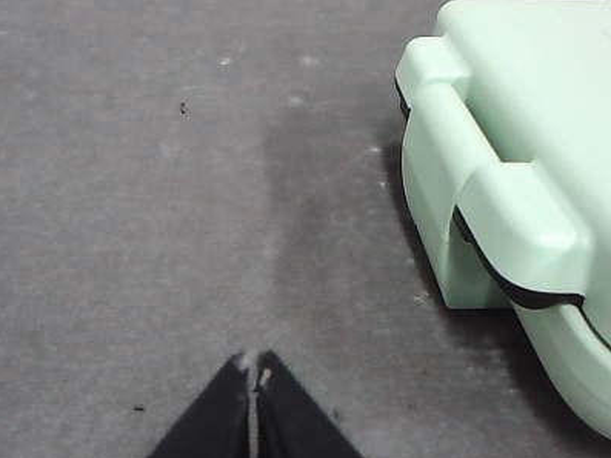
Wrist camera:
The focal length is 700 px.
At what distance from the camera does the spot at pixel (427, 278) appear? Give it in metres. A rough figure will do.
around 0.32 m

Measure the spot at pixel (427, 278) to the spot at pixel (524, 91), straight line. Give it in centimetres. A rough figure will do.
around 9 cm

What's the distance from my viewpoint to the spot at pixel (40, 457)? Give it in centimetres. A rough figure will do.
around 23 cm

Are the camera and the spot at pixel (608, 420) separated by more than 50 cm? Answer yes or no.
no

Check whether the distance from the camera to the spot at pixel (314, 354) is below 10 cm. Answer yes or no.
no

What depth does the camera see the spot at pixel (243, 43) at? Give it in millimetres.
around 547 mm

